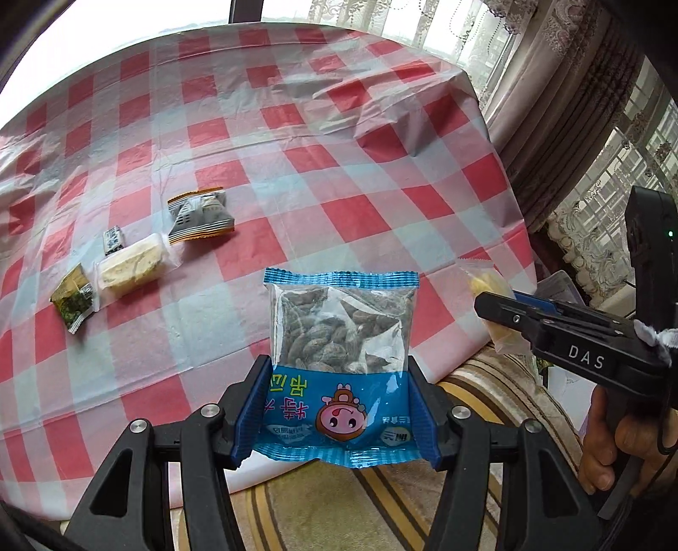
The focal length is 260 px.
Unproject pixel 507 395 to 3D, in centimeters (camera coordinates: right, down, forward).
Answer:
(12.9, 7.6, 15.3)

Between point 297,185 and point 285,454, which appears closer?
point 285,454

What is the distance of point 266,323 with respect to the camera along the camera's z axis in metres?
0.19

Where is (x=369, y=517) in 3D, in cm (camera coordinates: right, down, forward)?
(1.8, 11.3, 9.6)

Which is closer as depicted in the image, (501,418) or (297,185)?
(501,418)

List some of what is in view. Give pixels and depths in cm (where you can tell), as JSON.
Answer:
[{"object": "checked table", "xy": [297, 170], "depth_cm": 27.6}, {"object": "small dark candy", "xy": [113, 240], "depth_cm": 17.3}, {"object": "striped cushion", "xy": [360, 500], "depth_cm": 10.5}, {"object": "grey-orange packet", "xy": [199, 216], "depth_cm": 19.3}, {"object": "pale cake", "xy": [134, 265], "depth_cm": 16.5}, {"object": "green packet", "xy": [76, 303]}]

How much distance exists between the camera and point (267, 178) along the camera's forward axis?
26.1cm

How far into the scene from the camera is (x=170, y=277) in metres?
0.19

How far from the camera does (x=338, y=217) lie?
0.824 ft

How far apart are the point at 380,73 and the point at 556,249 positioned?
1788 millimetres

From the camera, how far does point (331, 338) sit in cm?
10.9

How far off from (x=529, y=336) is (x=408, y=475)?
102mm

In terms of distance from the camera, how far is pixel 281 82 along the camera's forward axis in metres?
0.32

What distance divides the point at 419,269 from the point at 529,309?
4.91 inches

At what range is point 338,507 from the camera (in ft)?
0.34

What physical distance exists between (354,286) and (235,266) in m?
0.12

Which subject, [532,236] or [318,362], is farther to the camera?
[532,236]

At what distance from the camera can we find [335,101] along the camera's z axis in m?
0.33
